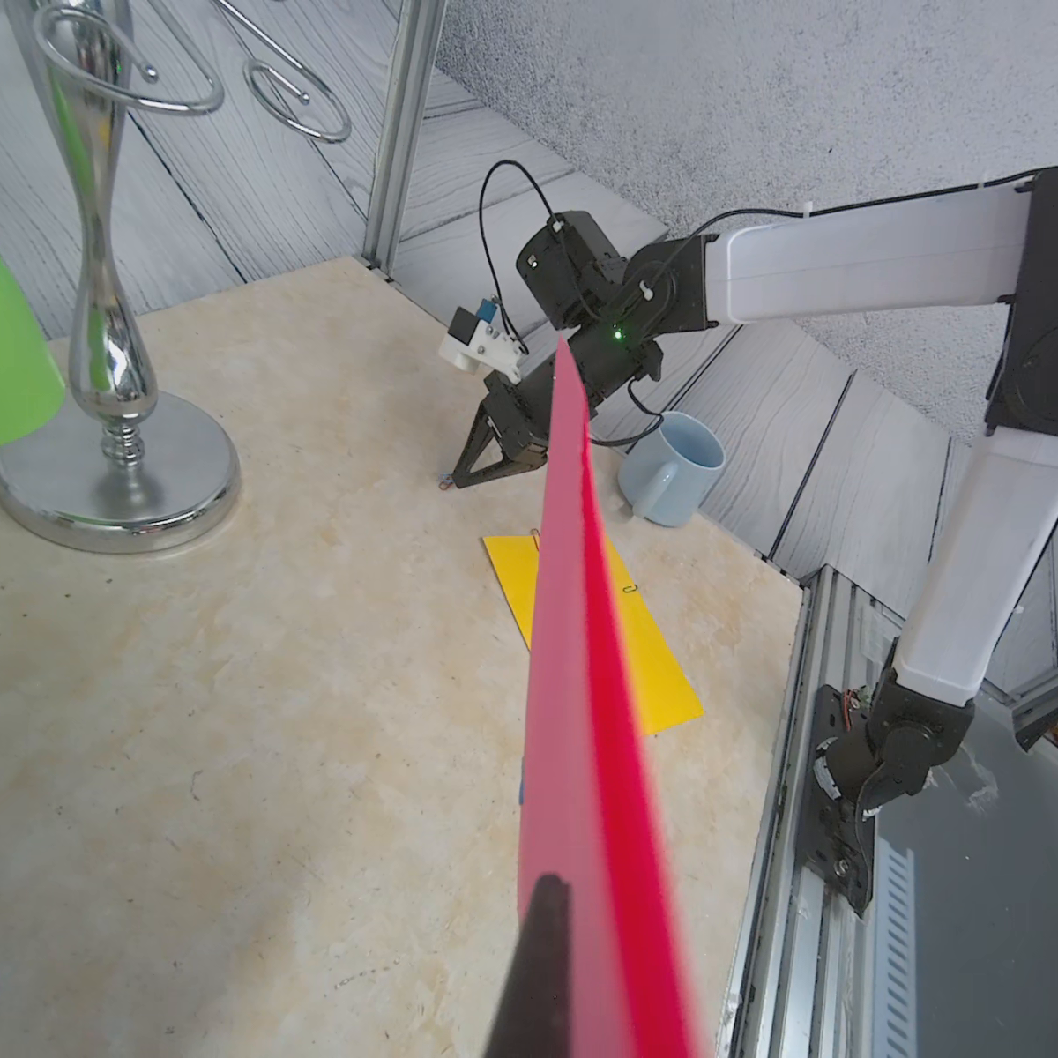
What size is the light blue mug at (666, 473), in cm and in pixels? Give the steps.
True size ≈ 13.0 cm
Opposite edges: (637, 517), (702, 422)
Apparent size = √((702 − 637)² + (517 − 422)²) = 115 px
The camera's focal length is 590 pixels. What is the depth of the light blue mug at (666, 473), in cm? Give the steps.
Depth = focal length × true size / apparent size = 590 × 13.0 / 115 = 66.7 cm
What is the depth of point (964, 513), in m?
0.391
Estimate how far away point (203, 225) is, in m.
0.564
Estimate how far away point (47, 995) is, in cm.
26.7
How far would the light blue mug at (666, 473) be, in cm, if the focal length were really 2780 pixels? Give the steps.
Depth = focal length × true size / apparent size = 2780 × 13.0 / 115 = 314.3 cm
